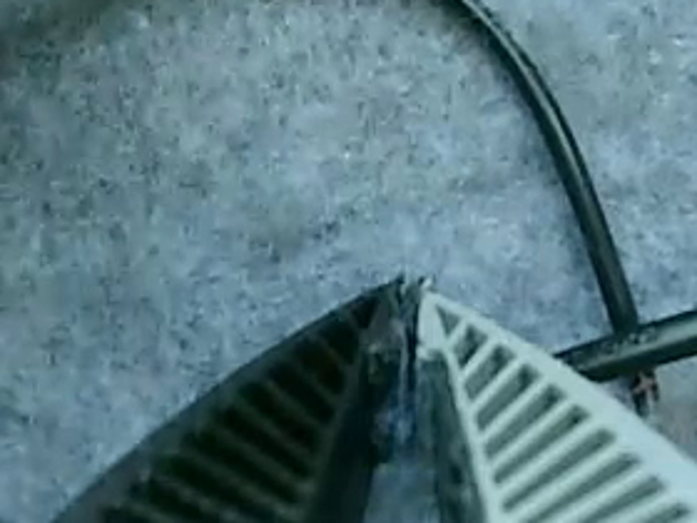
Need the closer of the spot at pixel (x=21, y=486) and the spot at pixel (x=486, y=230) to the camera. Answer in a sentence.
Of the spot at pixel (x=21, y=486) and the spot at pixel (x=486, y=230), the camera is closer to the spot at pixel (x=486, y=230).
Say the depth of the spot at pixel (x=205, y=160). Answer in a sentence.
The spot at pixel (x=205, y=160) is at a depth of 0.159m.
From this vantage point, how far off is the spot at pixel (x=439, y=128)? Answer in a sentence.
The distance from the camera to the spot at pixel (x=439, y=128) is 0.147m.
